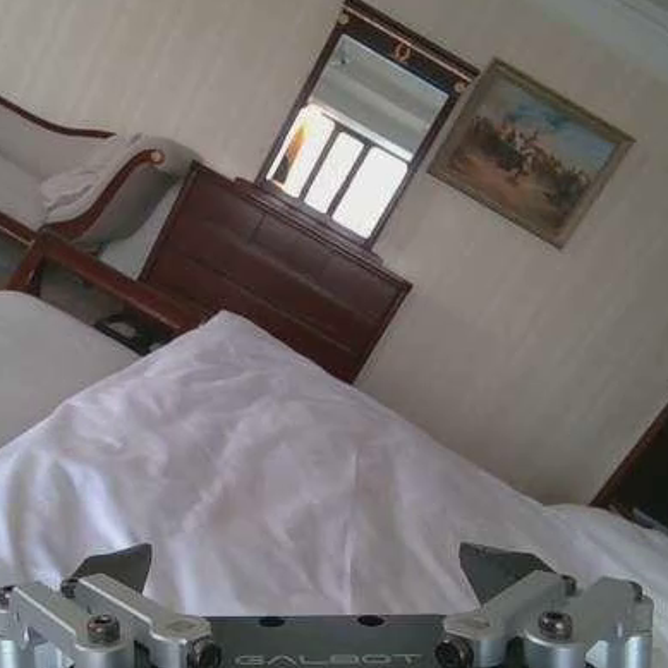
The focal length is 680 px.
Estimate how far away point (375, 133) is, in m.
3.351
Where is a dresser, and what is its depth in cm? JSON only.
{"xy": [239, 251], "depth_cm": 314.7}
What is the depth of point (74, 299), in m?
3.297
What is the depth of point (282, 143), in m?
3.394
